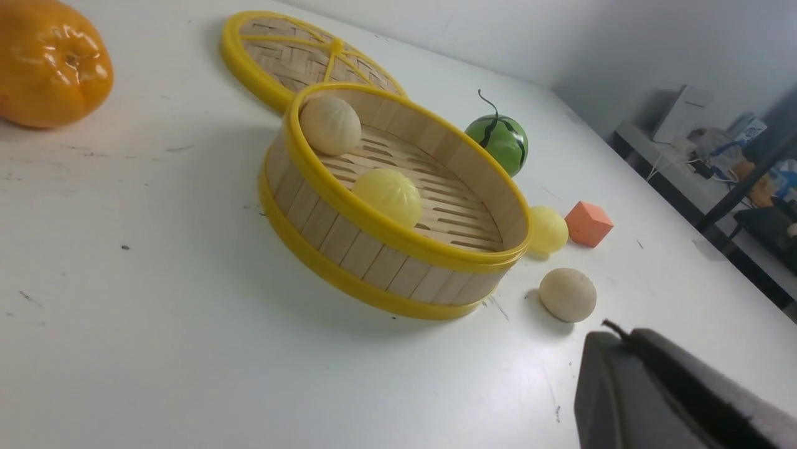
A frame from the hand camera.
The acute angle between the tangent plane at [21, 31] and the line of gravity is 47°.
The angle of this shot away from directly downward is 59°.
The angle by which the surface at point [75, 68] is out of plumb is 42°.
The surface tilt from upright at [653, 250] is 90°.
